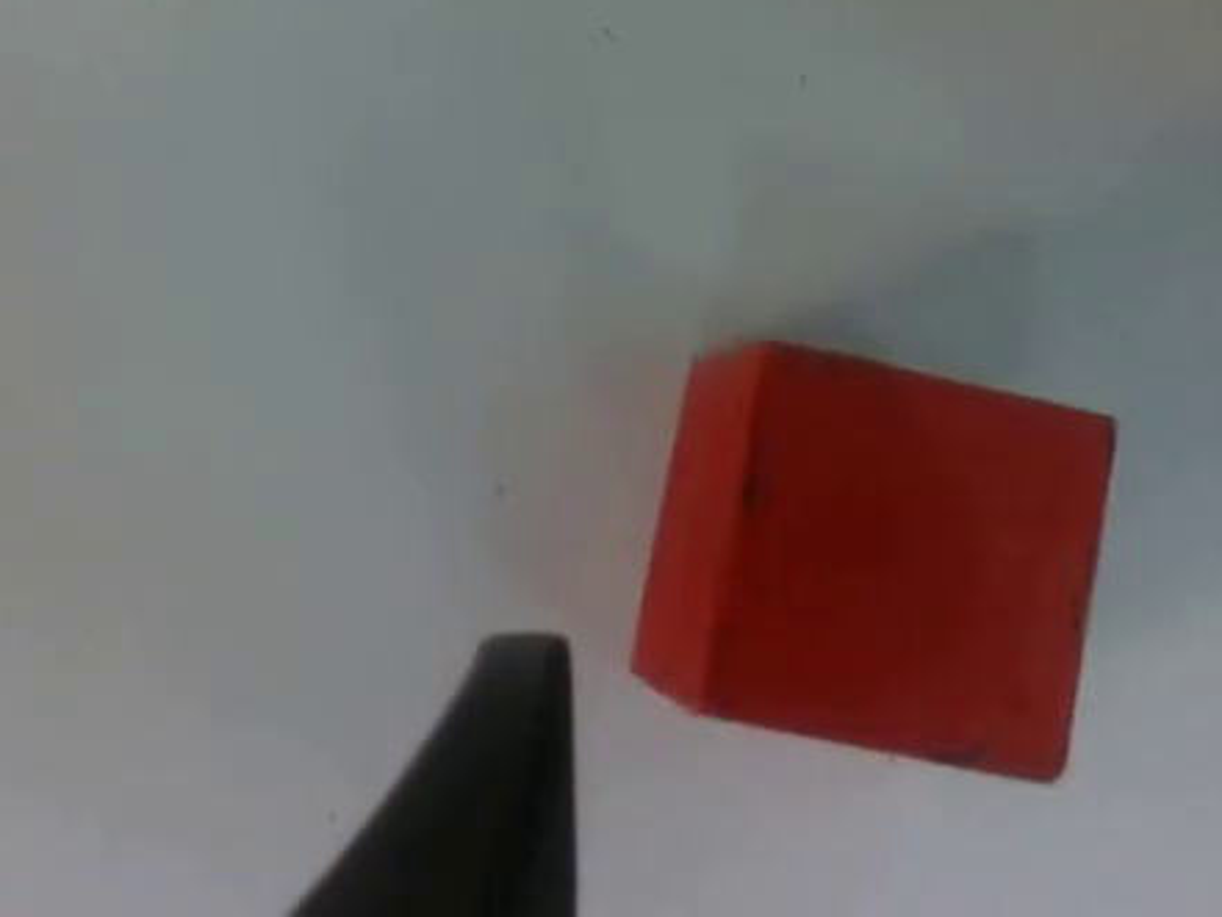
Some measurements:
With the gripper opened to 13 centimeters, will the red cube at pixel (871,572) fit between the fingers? Yes
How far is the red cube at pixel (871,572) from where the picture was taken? The camera is 21.7 centimeters from the red cube at pixel (871,572).
